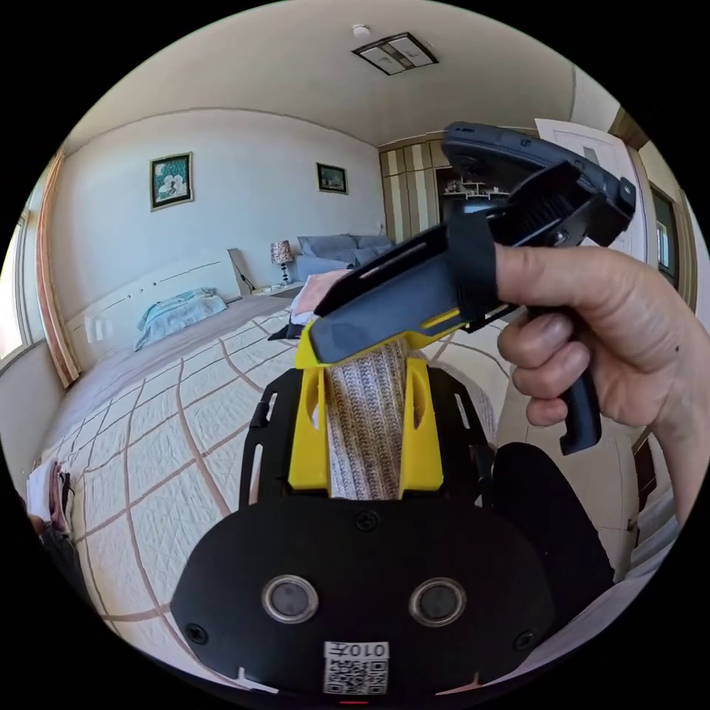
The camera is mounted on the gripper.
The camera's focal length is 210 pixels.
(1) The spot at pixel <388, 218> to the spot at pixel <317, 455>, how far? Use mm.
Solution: 4574 mm
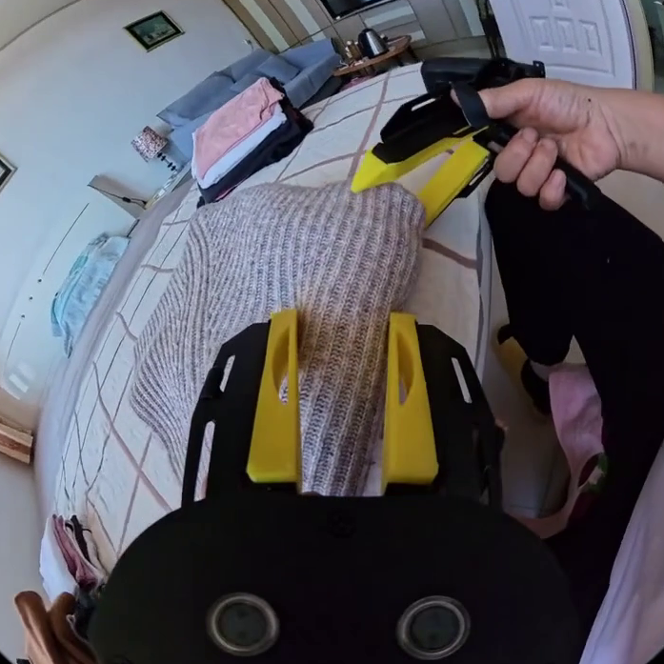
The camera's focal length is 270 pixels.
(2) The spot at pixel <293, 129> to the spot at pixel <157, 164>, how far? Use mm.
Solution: 2240 mm
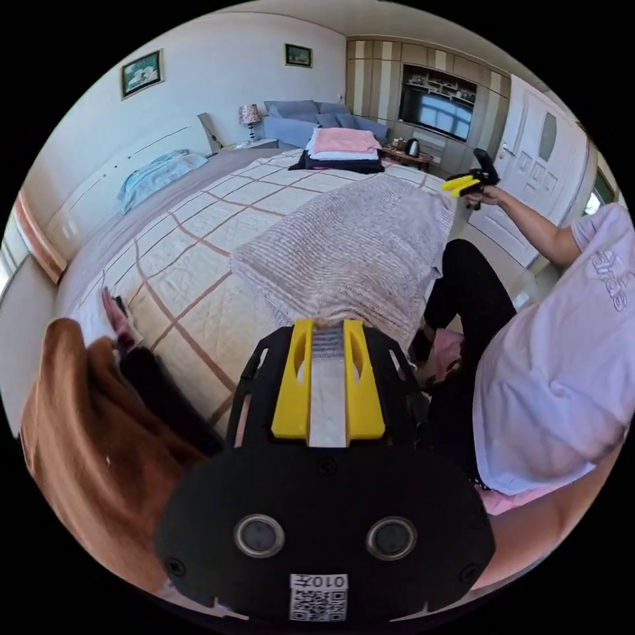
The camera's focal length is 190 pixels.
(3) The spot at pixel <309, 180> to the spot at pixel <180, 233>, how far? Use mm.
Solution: 509 mm
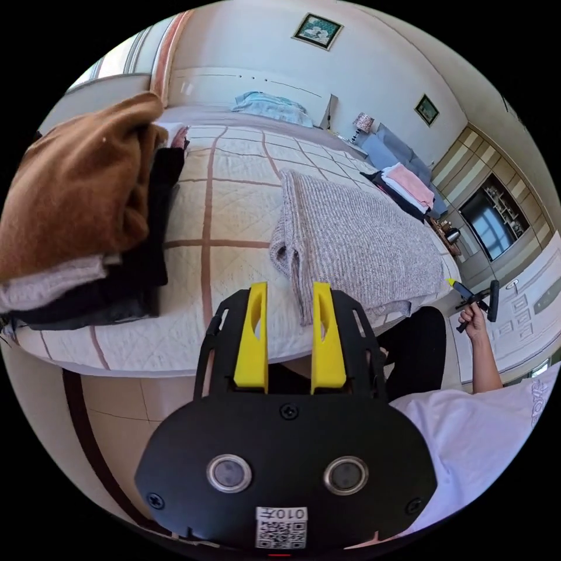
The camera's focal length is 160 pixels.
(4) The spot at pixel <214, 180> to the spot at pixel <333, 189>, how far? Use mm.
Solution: 271 mm
